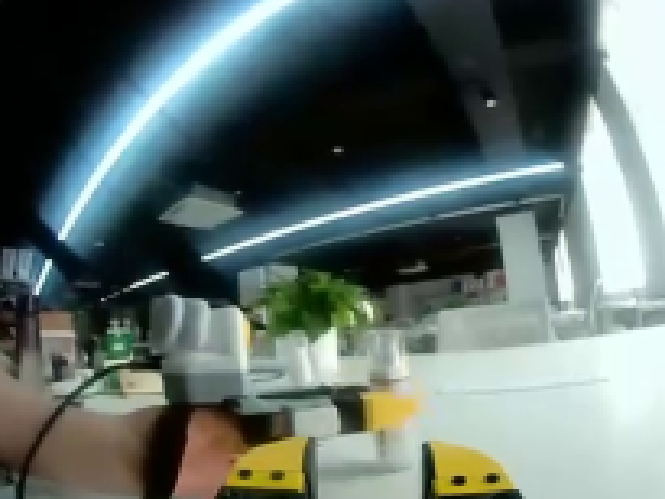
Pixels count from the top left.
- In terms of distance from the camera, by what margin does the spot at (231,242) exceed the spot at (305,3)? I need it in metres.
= 3.24
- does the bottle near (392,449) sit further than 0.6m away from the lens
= no
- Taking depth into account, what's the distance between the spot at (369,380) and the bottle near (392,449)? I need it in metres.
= 0.07
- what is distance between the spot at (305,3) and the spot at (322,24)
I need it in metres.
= 0.21
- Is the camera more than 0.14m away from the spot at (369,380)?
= yes
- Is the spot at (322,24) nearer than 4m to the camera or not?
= yes
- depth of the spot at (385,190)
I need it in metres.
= 4.04
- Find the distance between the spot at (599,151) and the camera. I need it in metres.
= 2.35
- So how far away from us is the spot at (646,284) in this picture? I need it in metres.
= 1.63
